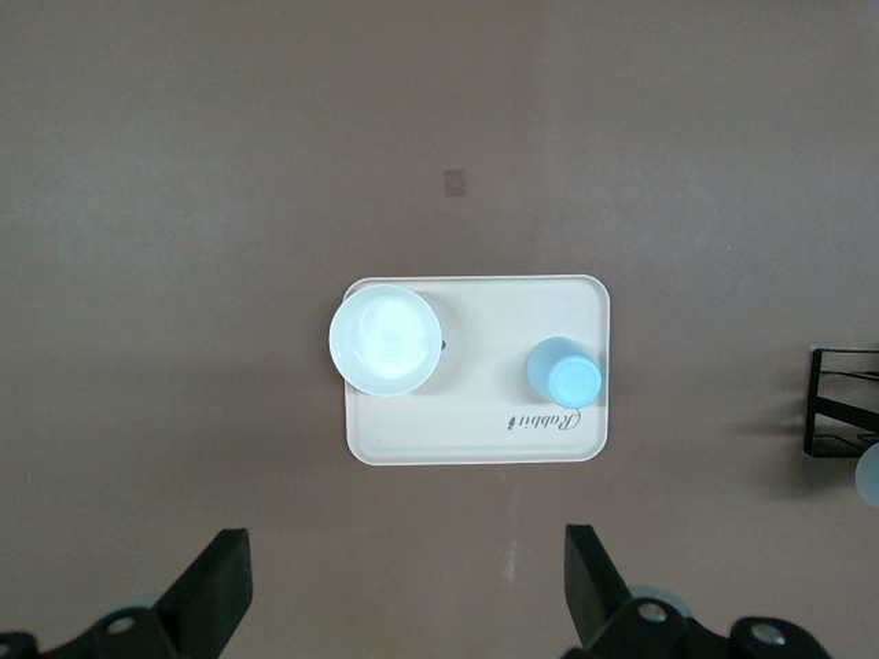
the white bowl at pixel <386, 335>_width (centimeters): 12.0
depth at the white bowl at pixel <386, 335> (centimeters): 60.0
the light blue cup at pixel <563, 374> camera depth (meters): 0.520
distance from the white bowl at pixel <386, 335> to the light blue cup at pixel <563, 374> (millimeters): 201
